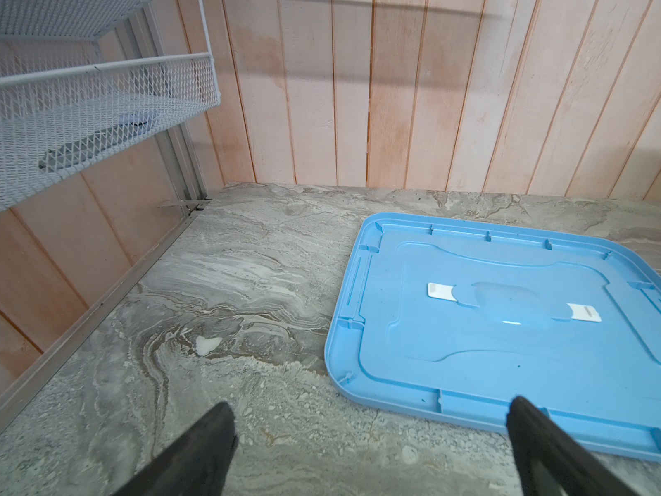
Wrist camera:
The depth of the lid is 26.5 cm.
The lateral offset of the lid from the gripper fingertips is 10.7 cm right.
